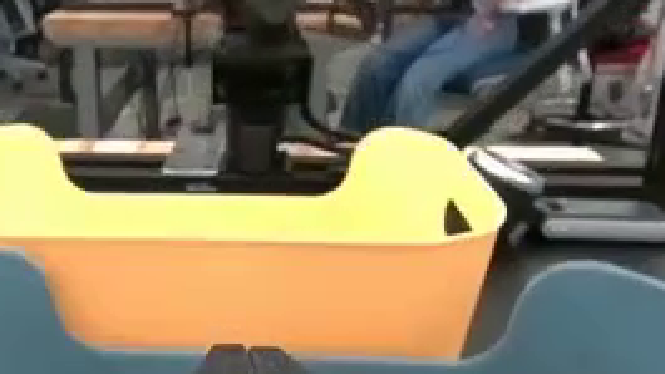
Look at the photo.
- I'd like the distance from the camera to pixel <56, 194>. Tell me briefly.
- Estimated at 49.0 centimeters.
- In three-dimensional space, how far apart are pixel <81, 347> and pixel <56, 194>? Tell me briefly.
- Somewhere around 18.5 centimeters.
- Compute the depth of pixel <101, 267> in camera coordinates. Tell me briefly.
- 32.6 centimeters from the camera.
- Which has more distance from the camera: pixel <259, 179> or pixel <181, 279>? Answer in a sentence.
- It's pixel <259, 179>.
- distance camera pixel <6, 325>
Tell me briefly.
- About 31.6 centimeters.
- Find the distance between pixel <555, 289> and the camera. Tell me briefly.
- Looks like 33.0 centimeters.
